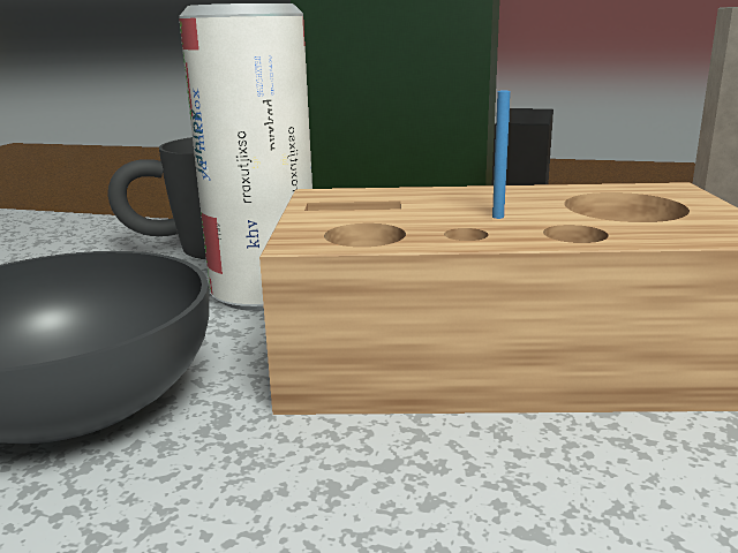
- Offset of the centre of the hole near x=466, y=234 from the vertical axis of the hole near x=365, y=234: 34 millimeters
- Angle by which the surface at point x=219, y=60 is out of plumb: 0 deg
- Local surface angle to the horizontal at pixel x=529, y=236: 0 deg
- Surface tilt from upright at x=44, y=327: 41 deg
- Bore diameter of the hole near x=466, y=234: 15 millimeters
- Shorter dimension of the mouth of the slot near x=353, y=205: 13 millimeters
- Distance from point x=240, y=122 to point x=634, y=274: 167 millimeters
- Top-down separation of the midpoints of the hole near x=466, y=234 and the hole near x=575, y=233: 36 millimeters
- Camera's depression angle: 21 deg
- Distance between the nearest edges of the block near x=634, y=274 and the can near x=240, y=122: 4 millimeters
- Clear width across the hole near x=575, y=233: 21 millimeters
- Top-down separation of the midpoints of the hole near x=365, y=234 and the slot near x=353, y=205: 39 millimeters
